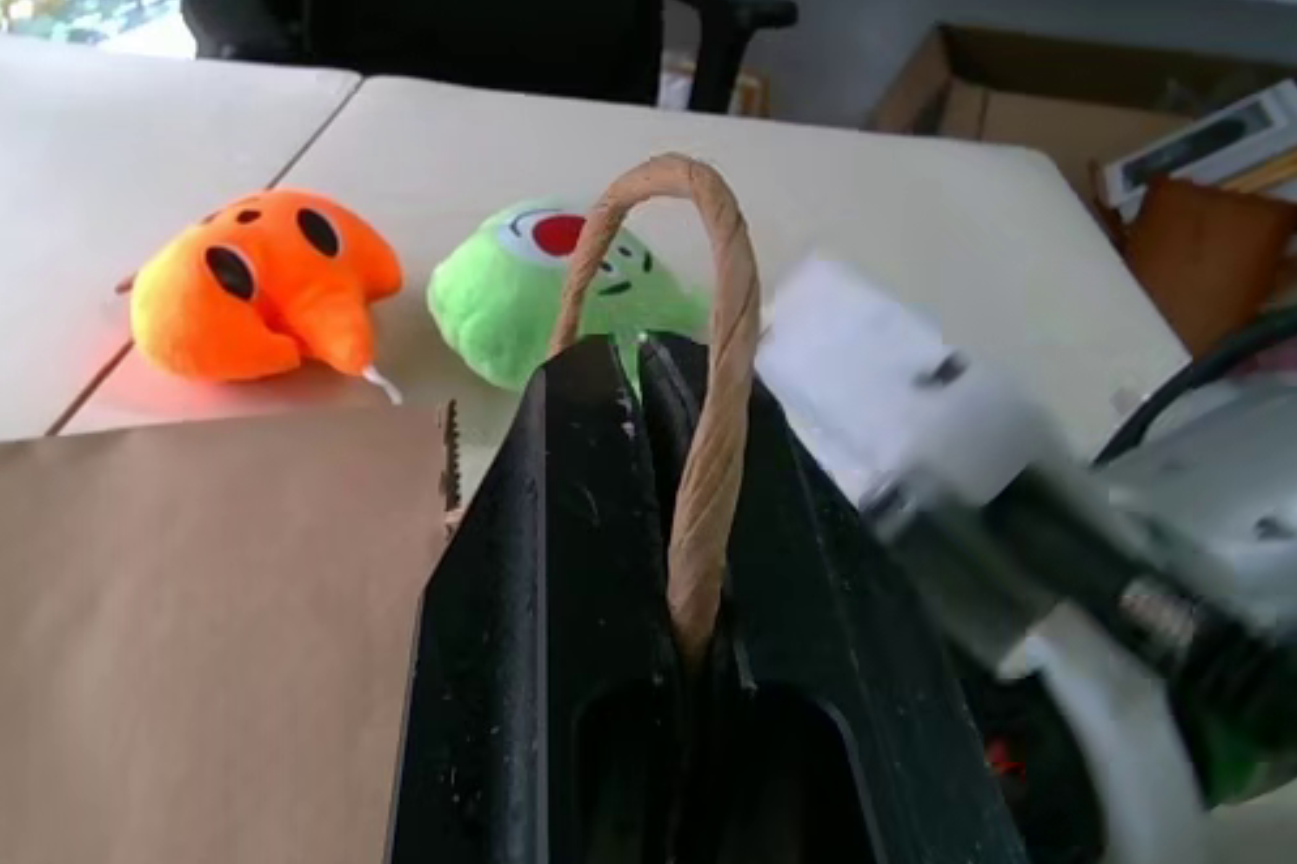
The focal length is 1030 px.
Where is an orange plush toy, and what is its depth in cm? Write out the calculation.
Pixel: (267, 288)
Edges: (138, 276), (387, 297)
Size in the image = √((387 − 138)² + (297 − 276)²) = 250 px
Physical size ≈ 8.4 cm
Distance from the camera = focal length × physical size ÷ size in the image = 1030 × 8.4 ÷ 250 = 34.6 cm
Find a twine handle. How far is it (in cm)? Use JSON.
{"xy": [713, 473], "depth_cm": 6.5}
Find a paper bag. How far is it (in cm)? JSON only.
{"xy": [50, 682], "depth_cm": 23.7}
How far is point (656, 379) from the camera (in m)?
0.078
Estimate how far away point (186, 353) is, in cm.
32.3
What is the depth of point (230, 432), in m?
0.312
